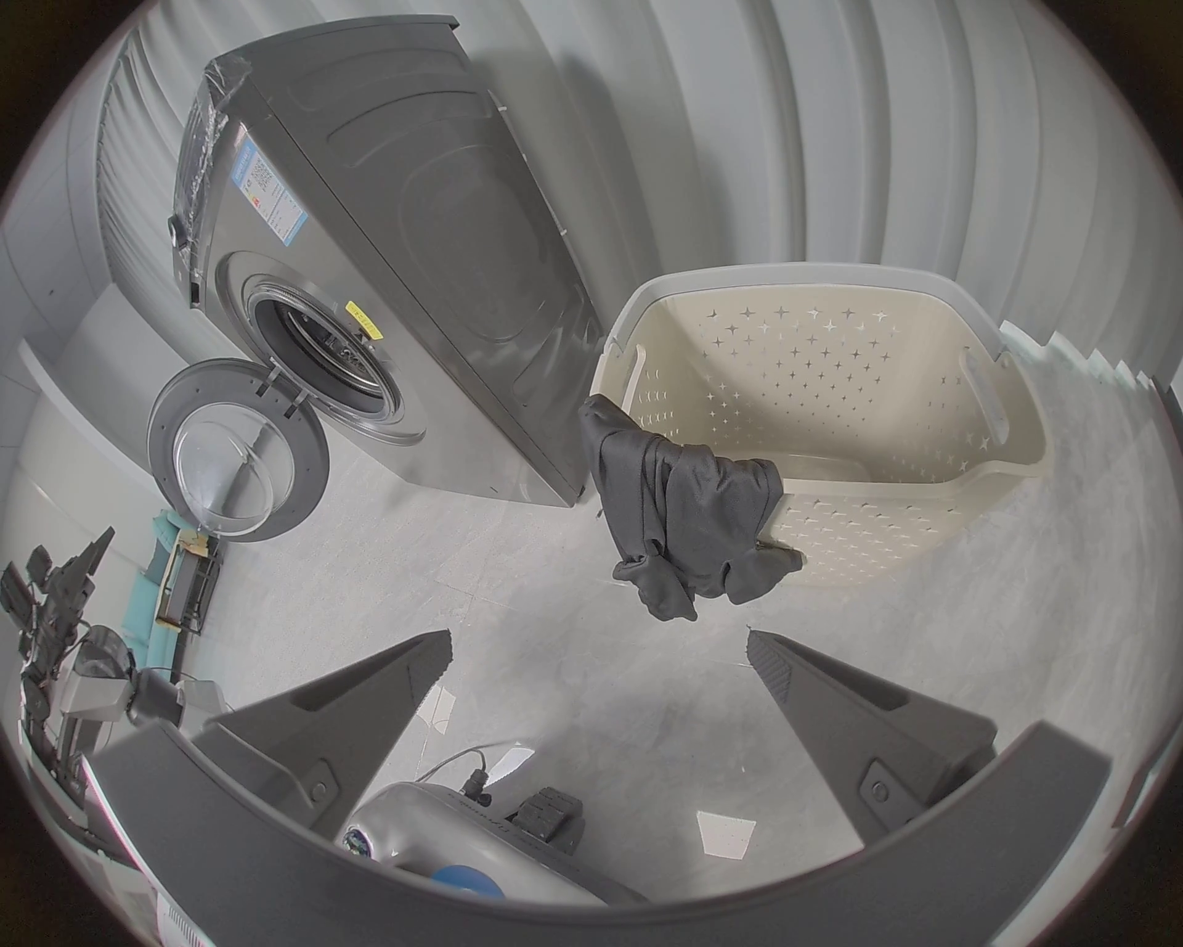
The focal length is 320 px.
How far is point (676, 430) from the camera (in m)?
0.476
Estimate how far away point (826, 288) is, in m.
0.276
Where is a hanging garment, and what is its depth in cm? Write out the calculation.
Position in the image: (684, 518)
Endpoints: (604, 516), (780, 476)
Apparent size = √((780 − 604)² + (516 − 476)²) = 180 px
Actual size ≈ 14.1 cm
Depth = focal length × actual size / apparent size = 320 × 14.1 / 180 = 25.1 cm
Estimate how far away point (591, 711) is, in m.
0.435
